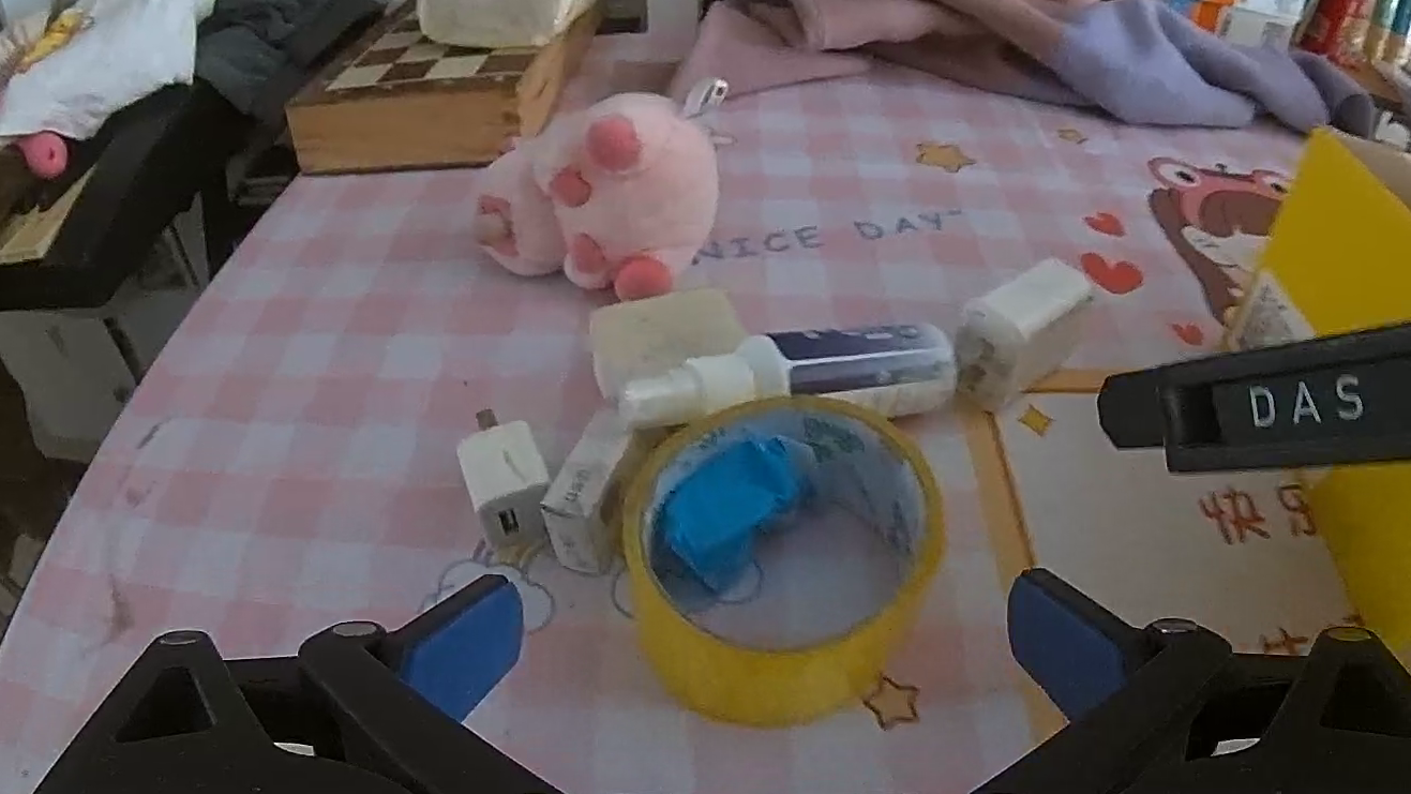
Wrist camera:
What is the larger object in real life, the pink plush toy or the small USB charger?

The pink plush toy

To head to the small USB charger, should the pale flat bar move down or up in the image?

Down

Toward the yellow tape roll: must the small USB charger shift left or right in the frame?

Right

